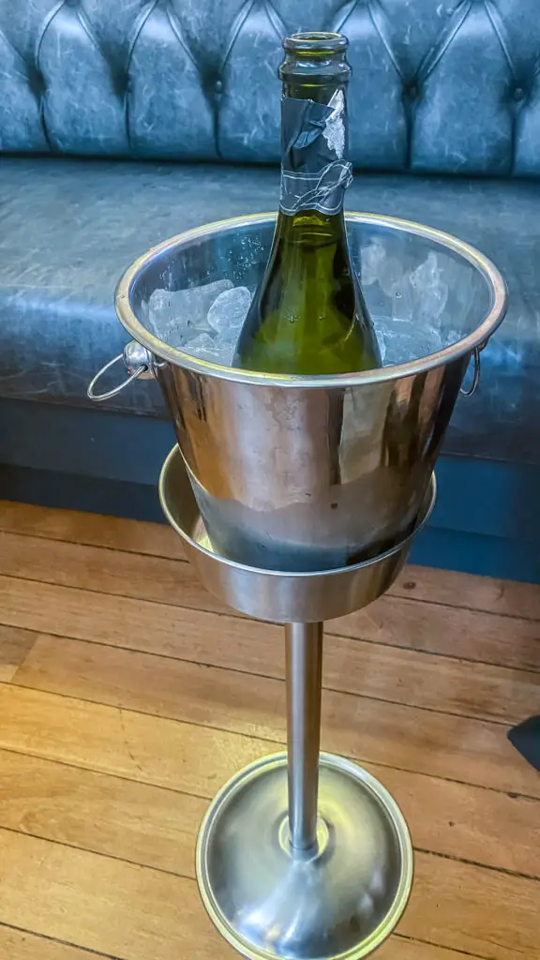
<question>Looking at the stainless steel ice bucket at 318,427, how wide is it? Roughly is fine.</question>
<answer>about 20 cm</answer>
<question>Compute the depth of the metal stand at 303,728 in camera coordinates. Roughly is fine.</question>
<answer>about 86 cm</answer>
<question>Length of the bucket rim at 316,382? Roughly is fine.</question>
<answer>about 19 cm</answer>
